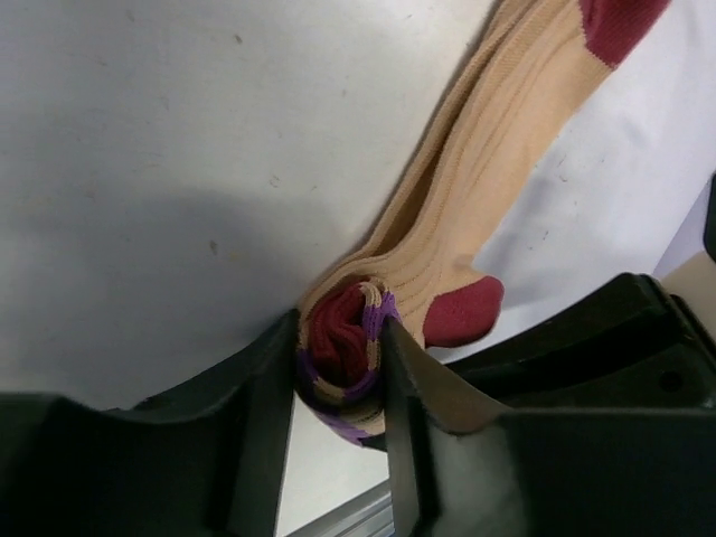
the spot at pixel (502, 365) camera depth: 17.6 cm
the spot at pixel (457, 370) depth (from camera): 18.3 cm
foreground pick, the spot at pixel (197, 130) vs the spot at pixel (415, 270): the spot at pixel (197, 130)
the spot at pixel (348, 423) camera range: 15.2 cm
the spot at pixel (339, 250) depth estimate: 15.3 cm
